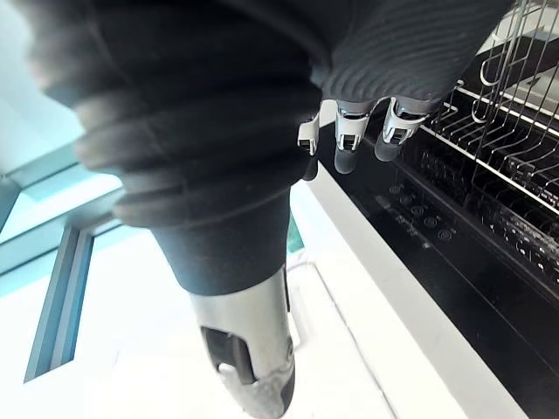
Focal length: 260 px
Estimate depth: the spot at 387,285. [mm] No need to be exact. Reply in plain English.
I'd estimate 294 mm.
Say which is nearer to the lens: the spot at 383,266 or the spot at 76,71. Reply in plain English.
The spot at 76,71 is nearer the lens.
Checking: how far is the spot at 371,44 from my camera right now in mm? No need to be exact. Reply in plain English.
Close to 63 mm.
